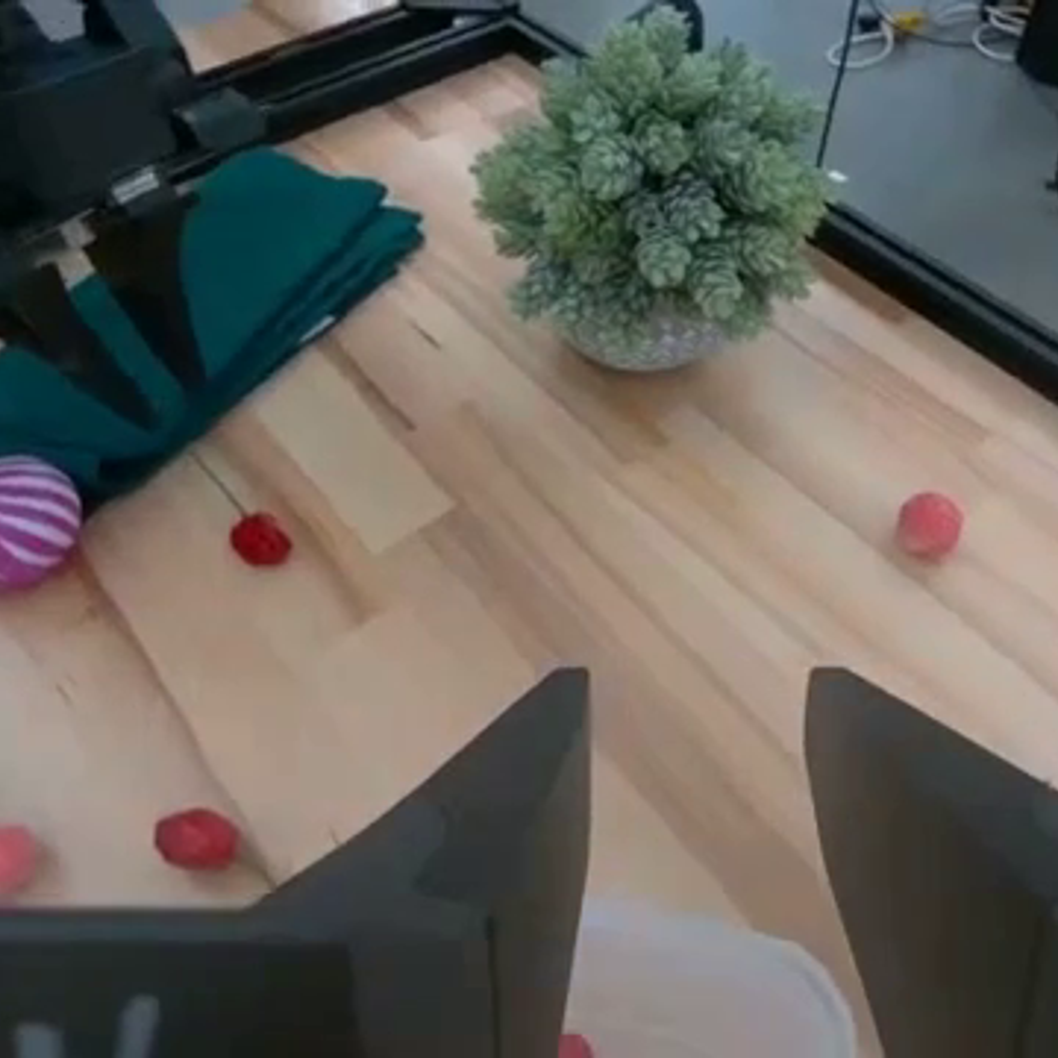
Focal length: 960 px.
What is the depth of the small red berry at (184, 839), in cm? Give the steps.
True size ≈ 2.6 cm
Endpoints: (154, 839), (239, 839)
Size in pixels = 239 − 154 = 85 px
Depth = focal length × true size / size in pixels = 960 × 2.6 / 85 = 29.4 cm
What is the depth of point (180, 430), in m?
0.429
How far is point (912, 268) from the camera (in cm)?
49.2
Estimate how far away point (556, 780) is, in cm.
7.7
